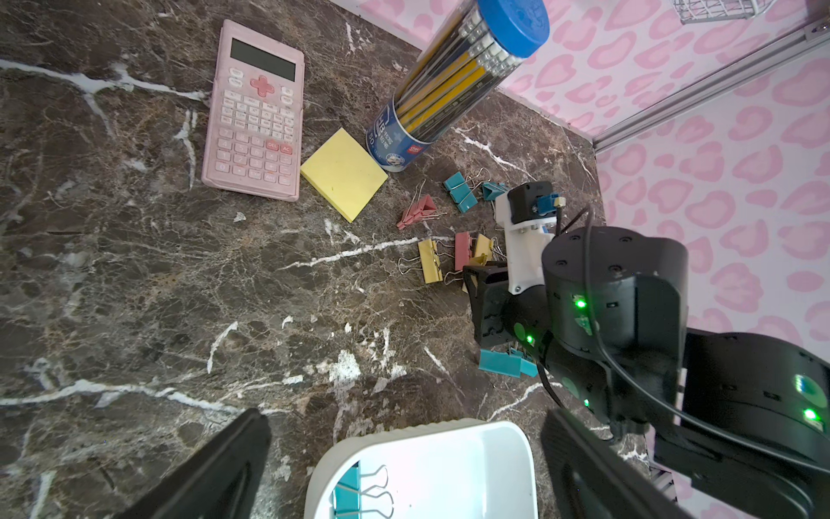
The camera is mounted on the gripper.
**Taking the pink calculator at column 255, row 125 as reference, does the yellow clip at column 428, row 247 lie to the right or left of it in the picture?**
right

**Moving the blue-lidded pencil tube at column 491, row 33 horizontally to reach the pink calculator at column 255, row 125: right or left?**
left

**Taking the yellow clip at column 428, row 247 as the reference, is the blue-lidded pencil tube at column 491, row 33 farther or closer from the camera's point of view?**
closer

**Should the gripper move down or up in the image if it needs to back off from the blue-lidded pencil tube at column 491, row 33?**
down

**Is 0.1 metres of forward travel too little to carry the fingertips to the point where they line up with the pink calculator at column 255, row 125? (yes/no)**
yes

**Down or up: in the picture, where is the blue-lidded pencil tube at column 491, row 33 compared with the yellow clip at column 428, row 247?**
up

